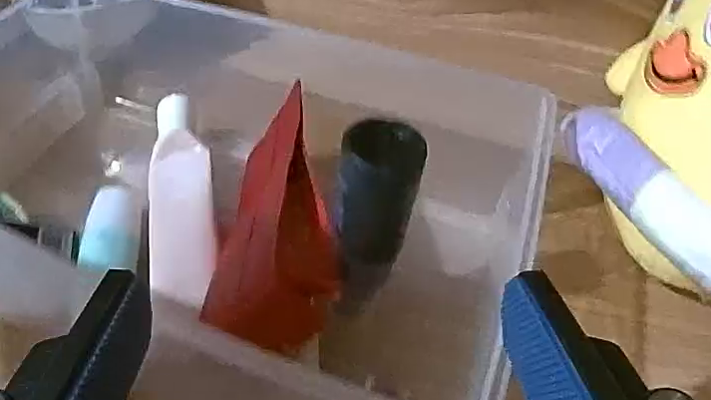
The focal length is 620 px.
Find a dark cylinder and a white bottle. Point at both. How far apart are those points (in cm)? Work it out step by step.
Dark cylinder: at (382, 195), depth ≈ 18.1 cm
White bottle: at (182, 204), depth ≈ 26.6 cm
Difference in the image plane ≈ 8.0 cm
Depth difference = 26.6 − 18.1 = 8.5 cm
Distance = √(difference in the image plane² + depth difference²) = √(8.0² + 8.5²) = 11.7 cm
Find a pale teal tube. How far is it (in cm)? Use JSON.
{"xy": [113, 229], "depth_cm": 24.8}
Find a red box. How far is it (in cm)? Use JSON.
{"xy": [279, 244], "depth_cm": 19.7}
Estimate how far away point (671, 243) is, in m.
0.190
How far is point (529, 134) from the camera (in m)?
0.258
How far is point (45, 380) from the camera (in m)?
0.077
